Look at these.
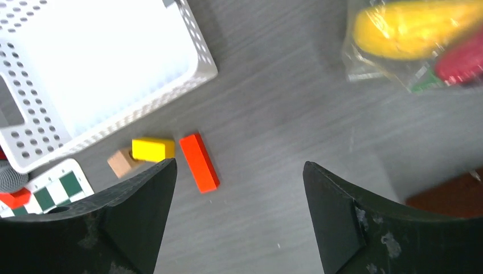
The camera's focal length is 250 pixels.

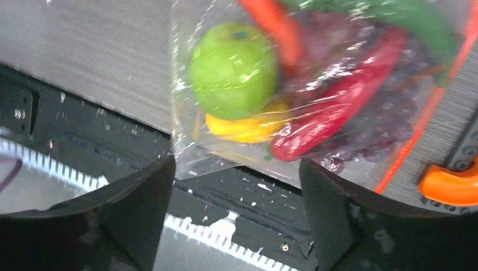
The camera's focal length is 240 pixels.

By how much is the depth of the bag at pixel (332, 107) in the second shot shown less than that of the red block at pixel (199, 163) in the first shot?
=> 11 centimeters
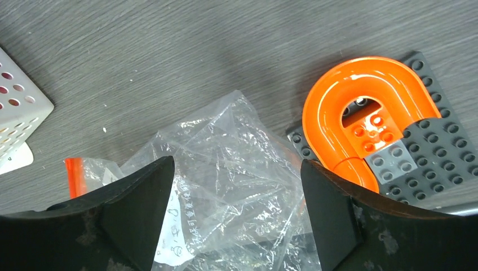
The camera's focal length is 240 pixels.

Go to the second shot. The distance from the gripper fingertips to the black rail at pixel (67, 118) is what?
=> 29 centimeters
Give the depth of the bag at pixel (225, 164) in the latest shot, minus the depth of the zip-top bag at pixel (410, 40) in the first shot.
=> 6 centimeters
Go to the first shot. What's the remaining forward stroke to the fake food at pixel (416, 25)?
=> 11 centimeters
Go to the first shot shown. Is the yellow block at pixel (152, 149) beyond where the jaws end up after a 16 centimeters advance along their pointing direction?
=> no
